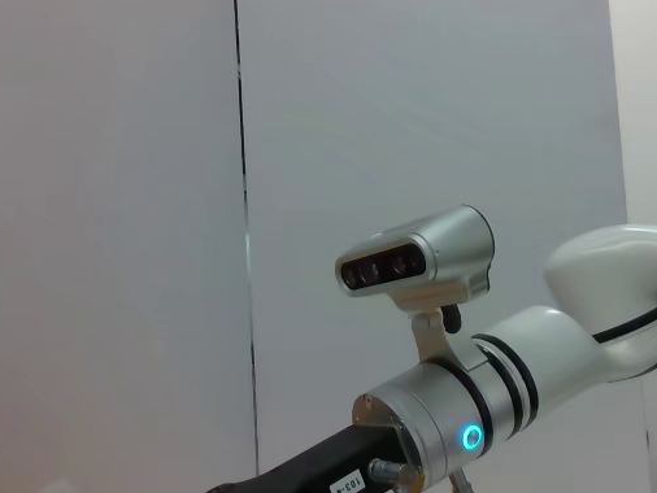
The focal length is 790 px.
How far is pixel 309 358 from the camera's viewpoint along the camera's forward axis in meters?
0.866

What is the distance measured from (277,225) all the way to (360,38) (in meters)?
0.224

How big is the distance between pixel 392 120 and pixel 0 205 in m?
0.430

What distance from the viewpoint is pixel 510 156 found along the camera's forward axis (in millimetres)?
809

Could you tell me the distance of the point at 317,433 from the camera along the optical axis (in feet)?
2.810

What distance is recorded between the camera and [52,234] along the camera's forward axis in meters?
0.609

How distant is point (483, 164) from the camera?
0.817 m

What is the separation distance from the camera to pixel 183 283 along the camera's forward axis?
30.46 inches

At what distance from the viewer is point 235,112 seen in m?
0.906

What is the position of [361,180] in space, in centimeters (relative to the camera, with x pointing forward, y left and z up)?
(85.9, -3.6, 7.1)

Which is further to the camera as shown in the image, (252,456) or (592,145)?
(252,456)

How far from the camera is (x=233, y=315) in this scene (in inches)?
33.91

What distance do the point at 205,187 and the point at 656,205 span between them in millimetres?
1846

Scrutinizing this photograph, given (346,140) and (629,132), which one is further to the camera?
(629,132)

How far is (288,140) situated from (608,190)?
0.341 m

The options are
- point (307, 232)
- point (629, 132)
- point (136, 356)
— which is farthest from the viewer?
point (629, 132)

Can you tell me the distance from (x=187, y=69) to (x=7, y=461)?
0.429 metres

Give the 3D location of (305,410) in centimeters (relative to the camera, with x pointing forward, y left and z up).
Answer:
(86.3, 2.5, -18.0)

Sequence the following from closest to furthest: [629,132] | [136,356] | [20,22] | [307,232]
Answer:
[20,22] → [136,356] → [307,232] → [629,132]

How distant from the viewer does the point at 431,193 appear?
32.78 inches

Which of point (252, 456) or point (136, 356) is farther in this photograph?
point (252, 456)

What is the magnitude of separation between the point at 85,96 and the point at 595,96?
0.481 meters

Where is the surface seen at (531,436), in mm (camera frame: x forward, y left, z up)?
(782, -199, -187)
